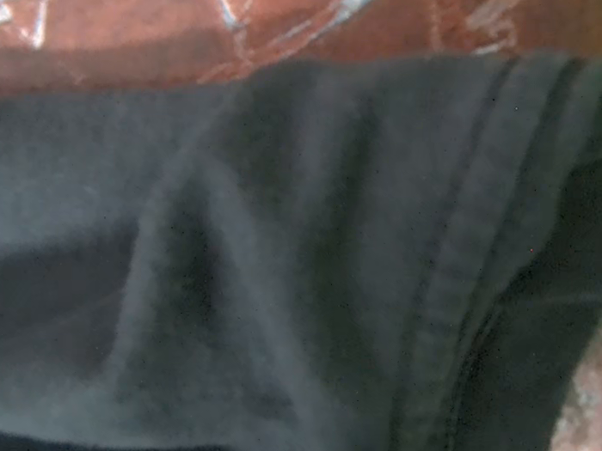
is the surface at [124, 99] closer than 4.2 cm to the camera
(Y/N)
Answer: N.
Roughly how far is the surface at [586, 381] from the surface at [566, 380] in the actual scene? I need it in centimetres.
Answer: 0.5 cm or so.
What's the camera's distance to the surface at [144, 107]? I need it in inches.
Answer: I'd say 3.9 in.
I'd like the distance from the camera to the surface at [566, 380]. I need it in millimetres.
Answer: About 96 mm.
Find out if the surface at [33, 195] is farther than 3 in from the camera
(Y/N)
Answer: Y.
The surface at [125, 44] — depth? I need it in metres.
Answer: Approximately 0.099 m.
